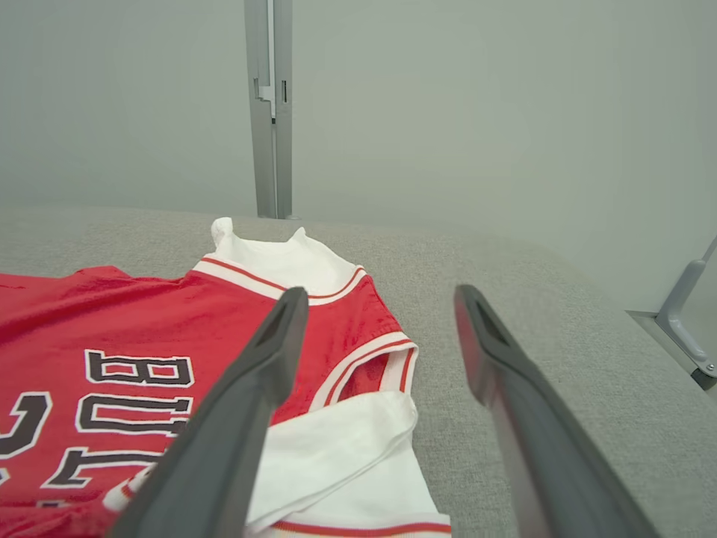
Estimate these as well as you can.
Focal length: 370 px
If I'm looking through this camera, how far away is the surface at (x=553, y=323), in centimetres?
About 34 centimetres from the camera.
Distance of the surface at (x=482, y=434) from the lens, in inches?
It's roughly 9 inches from the lens.
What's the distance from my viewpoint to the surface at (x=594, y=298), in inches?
About 15 inches from the camera.
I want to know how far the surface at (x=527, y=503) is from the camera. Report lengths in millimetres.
It's 62 millimetres away.
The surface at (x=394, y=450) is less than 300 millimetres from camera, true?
yes
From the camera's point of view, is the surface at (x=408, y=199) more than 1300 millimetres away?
no
